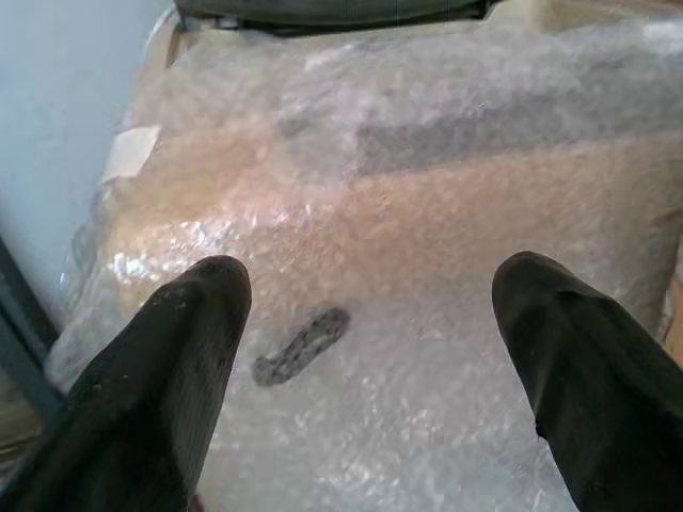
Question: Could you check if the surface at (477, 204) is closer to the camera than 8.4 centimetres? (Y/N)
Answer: N

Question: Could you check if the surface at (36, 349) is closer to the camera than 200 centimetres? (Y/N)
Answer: Y

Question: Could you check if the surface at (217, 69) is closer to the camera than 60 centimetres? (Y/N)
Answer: Y

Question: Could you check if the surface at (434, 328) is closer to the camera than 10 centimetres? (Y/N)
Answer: N

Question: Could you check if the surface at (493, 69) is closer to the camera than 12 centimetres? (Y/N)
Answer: N

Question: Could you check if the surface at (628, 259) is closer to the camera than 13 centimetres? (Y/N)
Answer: N

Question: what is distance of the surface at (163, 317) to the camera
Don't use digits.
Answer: Seven centimetres

